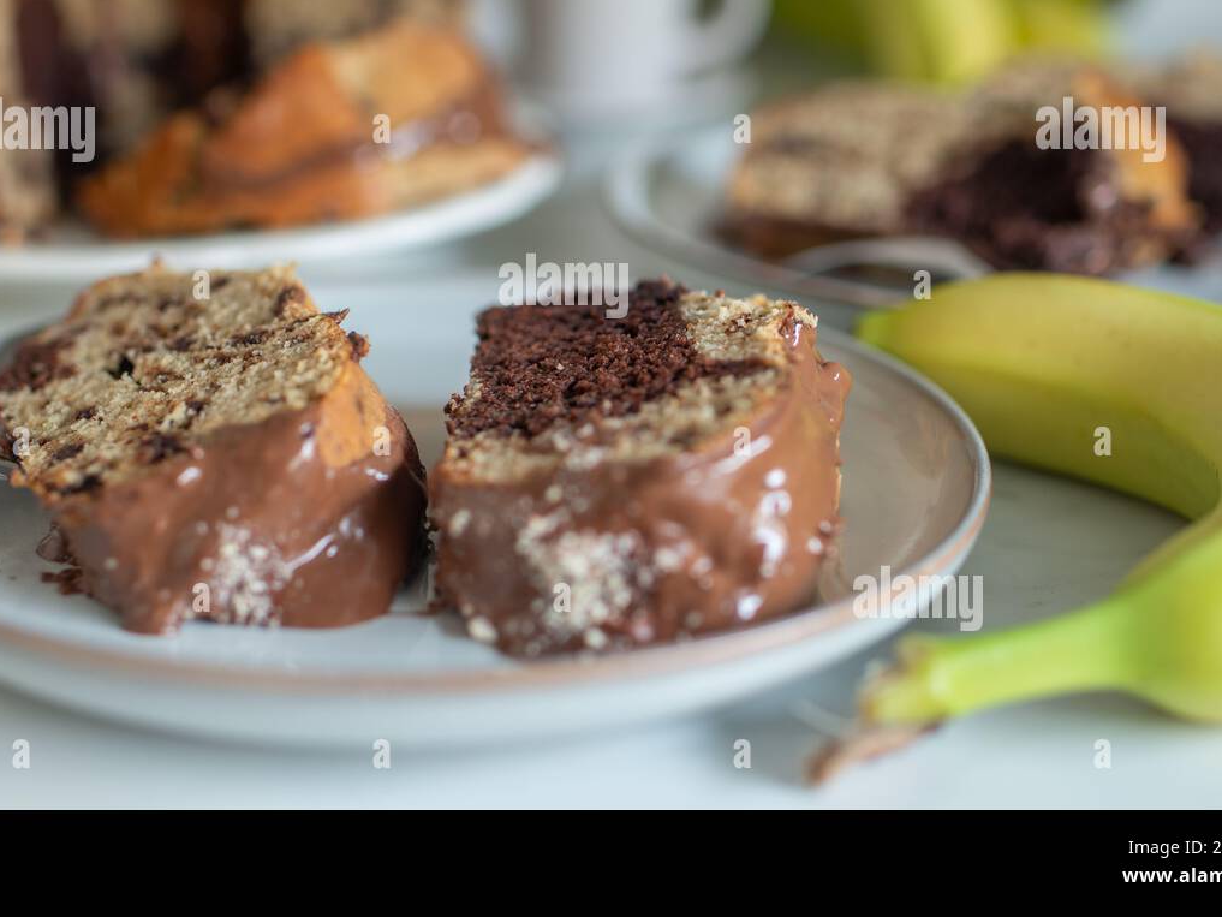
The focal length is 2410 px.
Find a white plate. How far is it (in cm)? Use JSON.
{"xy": [398, 647], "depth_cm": 43.0}
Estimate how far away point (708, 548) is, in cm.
42.4
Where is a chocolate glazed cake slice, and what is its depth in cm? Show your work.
Pixel: (214, 452)
Opposite edges: (21, 345), (413, 561)
Apparent size = √((413 − 21)² + (561 − 345)²) = 448 px
Actual size ≈ 8.3 cm
Distance = focal length × actual size ÷ apparent size = 2410 × 8.3 ÷ 448 = 44.6 cm
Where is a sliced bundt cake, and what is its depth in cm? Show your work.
Pixel: (319, 142)
Opposite edges: (81, 202), (500, 95)
Apparent size = √((500 − 81)² + (202 − 95)²) = 432 px
Actual size ≈ 11.7 cm
Distance = focal length × actual size ÷ apparent size = 2410 × 11.7 ÷ 432 = 65.3 cm
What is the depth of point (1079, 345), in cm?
50.3
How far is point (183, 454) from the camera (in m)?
0.44
